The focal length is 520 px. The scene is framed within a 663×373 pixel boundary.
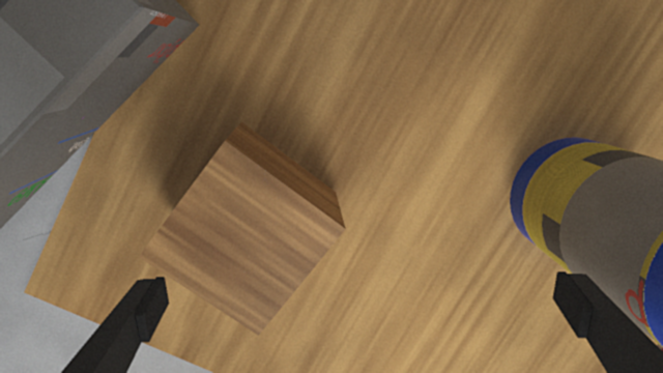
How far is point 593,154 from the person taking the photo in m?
0.21

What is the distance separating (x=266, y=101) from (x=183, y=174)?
51 mm

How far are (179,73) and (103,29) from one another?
85 millimetres

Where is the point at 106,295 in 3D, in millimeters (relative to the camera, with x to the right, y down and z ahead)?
(-108, 53, 249)

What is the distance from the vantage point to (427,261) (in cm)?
25.5

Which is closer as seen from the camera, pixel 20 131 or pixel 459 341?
pixel 20 131

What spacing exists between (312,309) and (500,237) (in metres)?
0.10

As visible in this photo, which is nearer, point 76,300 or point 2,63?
point 2,63

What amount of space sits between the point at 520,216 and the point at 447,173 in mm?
39

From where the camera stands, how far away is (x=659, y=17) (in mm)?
233

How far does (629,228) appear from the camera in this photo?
0.16 m

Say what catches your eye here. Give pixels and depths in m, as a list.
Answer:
- block (248,230): 0.189 m

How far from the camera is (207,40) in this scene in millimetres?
224

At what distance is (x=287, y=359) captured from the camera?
0.26 m

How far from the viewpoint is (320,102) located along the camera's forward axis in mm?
233

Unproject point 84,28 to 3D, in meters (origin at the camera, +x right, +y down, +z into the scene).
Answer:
(-0.068, -0.043, 0.142)

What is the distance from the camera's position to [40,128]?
0.518 feet
